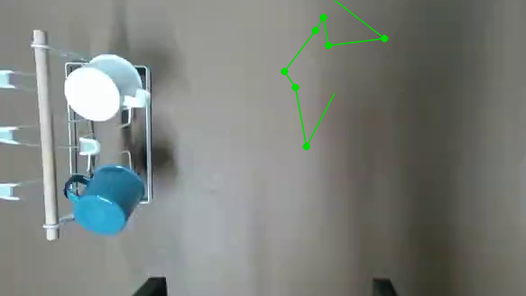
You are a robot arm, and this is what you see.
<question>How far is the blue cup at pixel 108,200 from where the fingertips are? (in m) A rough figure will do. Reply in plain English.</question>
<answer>The blue cup at pixel 108,200 sits 0.36m from the gripper's fingertips.</answer>
